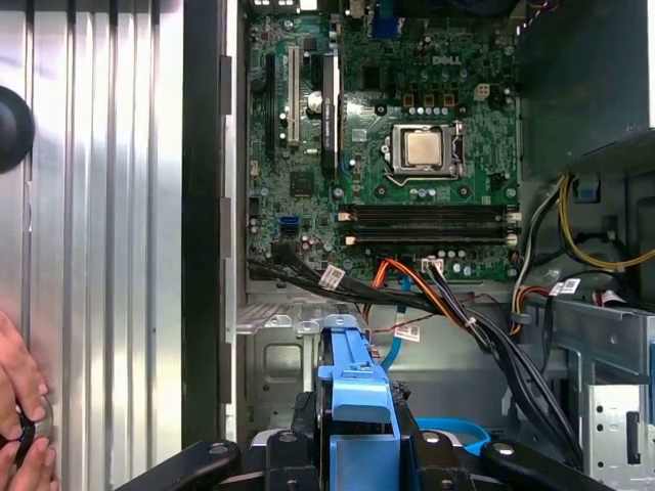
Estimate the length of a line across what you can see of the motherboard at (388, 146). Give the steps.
Real size ≈ 24.3 cm
Endpoints: (249, 145), (517, 147)
Size in the image = √((517 - 249)² + (147 - 145)²) = 268 px
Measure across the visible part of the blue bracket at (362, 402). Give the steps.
Real size ≈ 1.7 cm
Endpoints: (332, 406), (392, 400)
Size in the image = √((392 - 332)² + (406 - 400)²) = 60 px
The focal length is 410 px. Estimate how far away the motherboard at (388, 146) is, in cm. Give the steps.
Depth = focal length · real size / size in the image = 410 · 24.3 / 268 = 37.2 cm
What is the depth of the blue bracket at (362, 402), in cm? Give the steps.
Depth = focal length · real size / size in the image = 410 · 1.7 / 60 = 11.6 cm
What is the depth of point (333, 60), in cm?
29.6
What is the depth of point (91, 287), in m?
0.378
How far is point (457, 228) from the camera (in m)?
0.356
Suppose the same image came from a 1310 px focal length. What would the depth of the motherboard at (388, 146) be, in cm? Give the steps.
Depth = focal length · real size / size in the image = 1310 · 24.3 / 268 = 118.8 cm
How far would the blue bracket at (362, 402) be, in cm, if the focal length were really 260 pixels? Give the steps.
Depth = focal length · real size / size in the image = 260 · 1.7 / 60 = 7.4 cm
